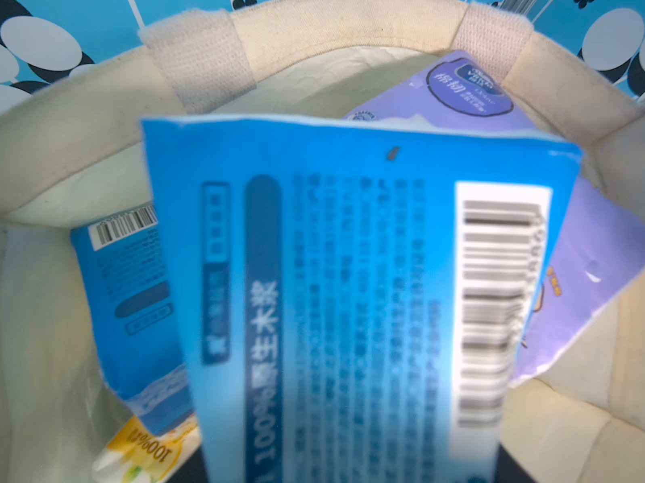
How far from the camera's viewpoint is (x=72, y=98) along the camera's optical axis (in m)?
0.104

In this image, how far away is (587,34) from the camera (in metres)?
0.402

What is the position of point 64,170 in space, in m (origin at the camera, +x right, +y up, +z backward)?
(-0.100, 0.027, -0.114)

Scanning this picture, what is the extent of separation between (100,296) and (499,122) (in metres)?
0.192

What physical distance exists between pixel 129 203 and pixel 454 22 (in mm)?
189

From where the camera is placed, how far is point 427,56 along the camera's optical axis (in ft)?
0.495

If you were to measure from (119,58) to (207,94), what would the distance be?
3.2 centimetres

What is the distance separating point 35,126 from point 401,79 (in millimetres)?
162

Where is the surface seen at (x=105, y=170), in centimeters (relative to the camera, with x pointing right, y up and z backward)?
(-9.1, 2.9, -12.2)

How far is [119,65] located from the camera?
0.107 m

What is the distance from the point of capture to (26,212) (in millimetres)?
114

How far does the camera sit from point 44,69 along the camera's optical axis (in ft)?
1.022

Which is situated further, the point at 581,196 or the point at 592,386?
the point at 592,386

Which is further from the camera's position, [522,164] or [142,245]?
[142,245]

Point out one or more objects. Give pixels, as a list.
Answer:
- blue tissue pack [344, 293]

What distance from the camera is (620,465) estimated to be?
0.115 meters

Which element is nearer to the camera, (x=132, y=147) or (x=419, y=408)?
(x=419, y=408)

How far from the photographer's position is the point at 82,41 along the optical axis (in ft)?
0.985
